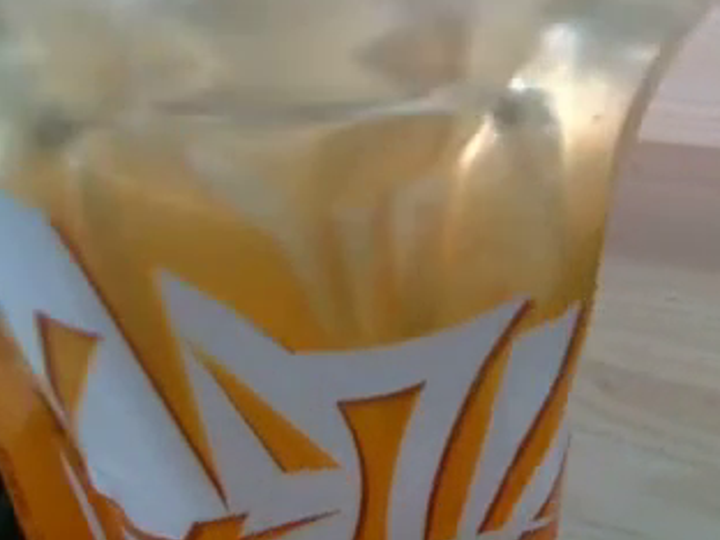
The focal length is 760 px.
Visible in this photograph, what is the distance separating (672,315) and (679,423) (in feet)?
0.211

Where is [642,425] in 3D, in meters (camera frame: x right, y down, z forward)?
(0.090, 0.050, 0.234)

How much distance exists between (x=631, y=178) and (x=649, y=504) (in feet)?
0.740

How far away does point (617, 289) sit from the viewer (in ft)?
1.006

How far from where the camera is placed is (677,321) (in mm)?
282

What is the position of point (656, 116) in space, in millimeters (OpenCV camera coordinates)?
(163, -84, 412)

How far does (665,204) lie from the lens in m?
0.364

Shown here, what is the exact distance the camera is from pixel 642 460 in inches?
8.72

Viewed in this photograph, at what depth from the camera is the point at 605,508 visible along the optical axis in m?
0.207

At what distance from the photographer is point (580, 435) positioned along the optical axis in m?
0.233

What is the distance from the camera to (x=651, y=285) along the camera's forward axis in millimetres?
306

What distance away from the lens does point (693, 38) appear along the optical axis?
38.4cm

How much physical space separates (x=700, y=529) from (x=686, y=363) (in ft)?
0.250

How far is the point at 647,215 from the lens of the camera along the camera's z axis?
1.172 feet

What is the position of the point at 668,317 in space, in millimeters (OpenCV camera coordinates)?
(119, 18, 285)
